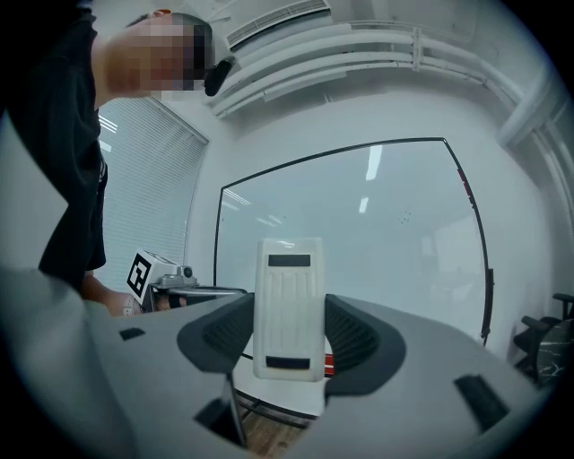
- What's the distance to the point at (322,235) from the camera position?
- 48.8 centimeters
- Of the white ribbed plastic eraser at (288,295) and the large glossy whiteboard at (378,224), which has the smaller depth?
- the white ribbed plastic eraser
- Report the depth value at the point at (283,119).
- 120.2 centimeters
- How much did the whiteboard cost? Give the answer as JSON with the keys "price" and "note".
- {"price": null, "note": "The price can't be told from the photo."}
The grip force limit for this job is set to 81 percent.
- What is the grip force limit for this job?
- The grip force limit is 81 percent.
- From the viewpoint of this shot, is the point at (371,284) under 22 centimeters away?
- no
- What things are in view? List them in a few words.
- Whiteboard, person, gripper jaws, white ribbed object, window blinds, ceiling pipes
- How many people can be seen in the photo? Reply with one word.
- One
